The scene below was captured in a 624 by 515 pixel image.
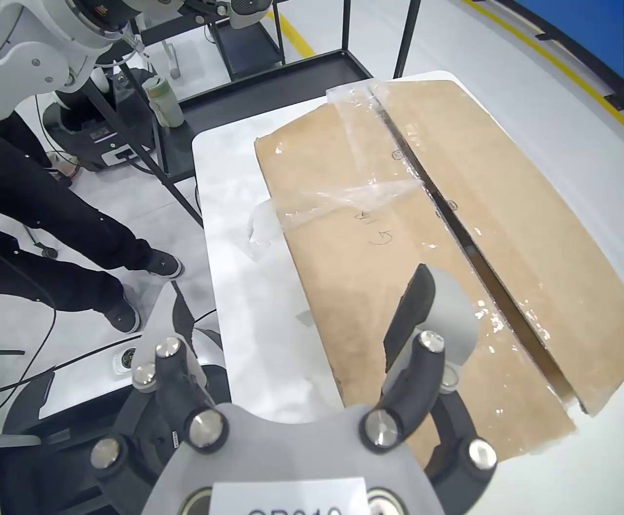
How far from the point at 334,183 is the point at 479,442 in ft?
0.633

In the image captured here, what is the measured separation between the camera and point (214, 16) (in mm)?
192

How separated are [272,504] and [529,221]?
254 mm

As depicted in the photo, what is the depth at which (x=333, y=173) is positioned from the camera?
21.7cm

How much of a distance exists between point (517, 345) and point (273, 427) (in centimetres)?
18.6

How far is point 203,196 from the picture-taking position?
1.403 feet

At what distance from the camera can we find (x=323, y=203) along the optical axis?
20.4 centimetres

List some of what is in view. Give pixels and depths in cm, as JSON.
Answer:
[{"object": "pale bottle", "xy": [163, 104], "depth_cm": 71.2}]

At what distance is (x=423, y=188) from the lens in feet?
0.679

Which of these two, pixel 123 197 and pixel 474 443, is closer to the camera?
pixel 474 443

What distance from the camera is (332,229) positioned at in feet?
0.637

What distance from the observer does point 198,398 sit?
6.6 centimetres

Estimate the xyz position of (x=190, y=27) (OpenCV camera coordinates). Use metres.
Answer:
(-0.211, -0.429, 0.396)

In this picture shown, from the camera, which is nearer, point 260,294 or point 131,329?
point 260,294

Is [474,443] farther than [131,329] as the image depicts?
No

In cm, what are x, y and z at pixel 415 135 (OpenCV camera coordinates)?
(11.0, -12.3, 22.9)

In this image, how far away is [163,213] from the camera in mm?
1205

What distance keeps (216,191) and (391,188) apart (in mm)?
331
